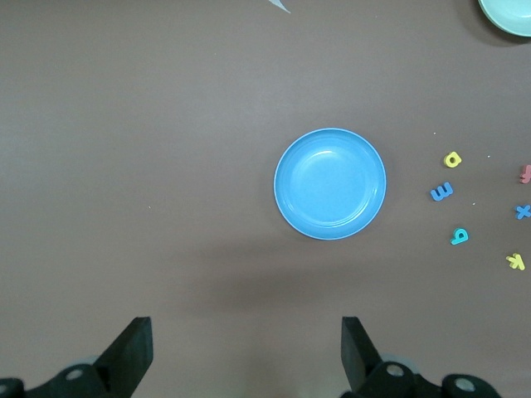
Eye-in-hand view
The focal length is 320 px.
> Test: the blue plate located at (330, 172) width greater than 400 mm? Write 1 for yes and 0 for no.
0
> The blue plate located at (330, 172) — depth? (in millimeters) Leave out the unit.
578
